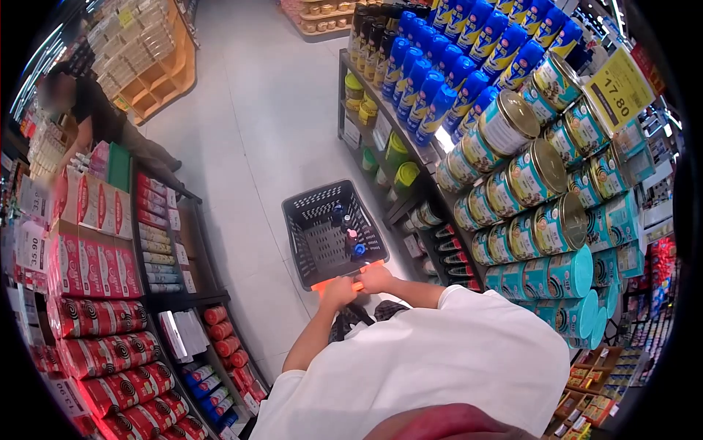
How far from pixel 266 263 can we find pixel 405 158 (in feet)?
3.688

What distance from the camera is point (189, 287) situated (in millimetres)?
994

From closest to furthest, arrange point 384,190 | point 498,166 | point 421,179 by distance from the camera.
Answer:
point 498,166, point 421,179, point 384,190

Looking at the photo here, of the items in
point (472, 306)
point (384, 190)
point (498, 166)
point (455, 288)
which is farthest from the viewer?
point (384, 190)

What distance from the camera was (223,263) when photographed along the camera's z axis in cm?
145.4

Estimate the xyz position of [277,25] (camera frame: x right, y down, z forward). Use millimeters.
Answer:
(-860, -2299, 2098)

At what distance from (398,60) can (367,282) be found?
760 mm

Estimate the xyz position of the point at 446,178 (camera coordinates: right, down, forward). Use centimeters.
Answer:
(34.4, -9.6, 71.7)

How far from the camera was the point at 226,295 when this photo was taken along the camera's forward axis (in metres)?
1.329

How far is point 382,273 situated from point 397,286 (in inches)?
4.04

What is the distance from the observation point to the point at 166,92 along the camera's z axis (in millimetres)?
1648

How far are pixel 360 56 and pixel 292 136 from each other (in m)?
1.350

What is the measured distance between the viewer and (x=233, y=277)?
4.654 feet

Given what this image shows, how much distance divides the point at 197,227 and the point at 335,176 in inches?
50.31

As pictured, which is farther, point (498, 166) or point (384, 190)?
point (384, 190)

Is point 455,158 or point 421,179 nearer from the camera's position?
point 455,158

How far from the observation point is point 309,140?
2090 mm

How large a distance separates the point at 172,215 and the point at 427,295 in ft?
4.607

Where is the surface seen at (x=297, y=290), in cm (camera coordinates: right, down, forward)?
(-31.9, 55.2, 141.9)

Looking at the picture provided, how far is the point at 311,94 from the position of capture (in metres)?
1.952

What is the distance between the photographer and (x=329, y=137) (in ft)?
6.702

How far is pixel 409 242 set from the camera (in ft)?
4.376

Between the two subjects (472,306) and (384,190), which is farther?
(384,190)
